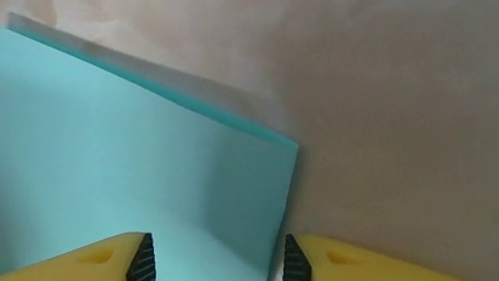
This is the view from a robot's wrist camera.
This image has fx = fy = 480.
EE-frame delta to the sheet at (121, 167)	Left: 1.0in, then up: 0.0in, then forward: 1.1in
